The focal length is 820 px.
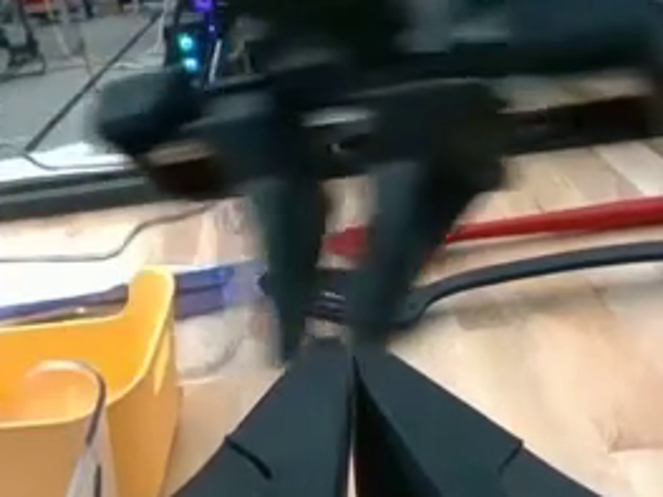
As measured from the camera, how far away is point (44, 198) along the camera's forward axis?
0.675 metres

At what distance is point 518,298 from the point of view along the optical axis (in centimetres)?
50.2

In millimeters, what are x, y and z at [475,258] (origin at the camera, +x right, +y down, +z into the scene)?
(96, 6, 559)

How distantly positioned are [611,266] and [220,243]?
0.256m

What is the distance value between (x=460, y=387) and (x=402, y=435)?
35.7 cm

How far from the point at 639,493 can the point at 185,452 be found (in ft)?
0.688

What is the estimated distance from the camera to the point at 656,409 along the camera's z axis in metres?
0.400

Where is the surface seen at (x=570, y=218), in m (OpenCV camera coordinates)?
(0.162, -0.021, 0.571)

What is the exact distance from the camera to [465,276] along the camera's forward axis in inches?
20.16

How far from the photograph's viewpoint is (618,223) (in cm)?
57.0

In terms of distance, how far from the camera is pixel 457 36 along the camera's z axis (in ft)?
0.716

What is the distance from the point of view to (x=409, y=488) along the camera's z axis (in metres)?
0.078

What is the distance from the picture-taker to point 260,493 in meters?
0.066

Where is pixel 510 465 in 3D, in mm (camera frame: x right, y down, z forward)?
(15, 19, 72)

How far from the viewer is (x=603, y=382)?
0.424 metres
